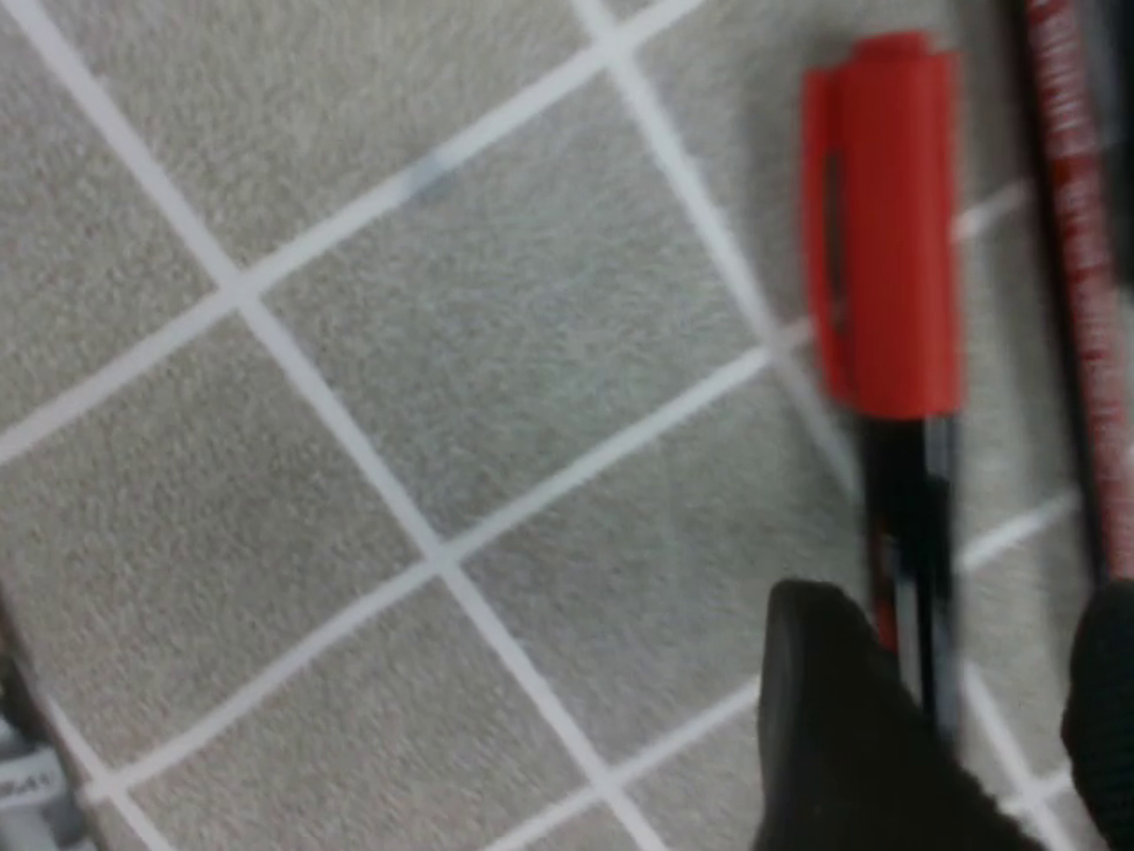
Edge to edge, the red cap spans 0.6 in.
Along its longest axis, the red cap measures 1.6 in.
